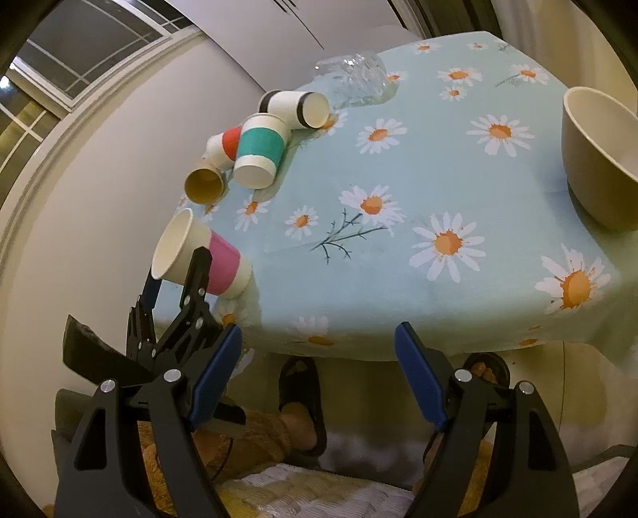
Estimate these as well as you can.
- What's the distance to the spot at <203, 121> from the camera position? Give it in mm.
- It's 961 mm away.
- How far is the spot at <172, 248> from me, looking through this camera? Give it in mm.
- Looks like 206 mm.
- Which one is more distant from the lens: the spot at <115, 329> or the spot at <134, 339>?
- The spot at <115, 329>.
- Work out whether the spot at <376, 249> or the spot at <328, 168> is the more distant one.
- the spot at <328, 168>
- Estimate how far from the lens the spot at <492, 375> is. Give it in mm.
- Roughly 348 mm.
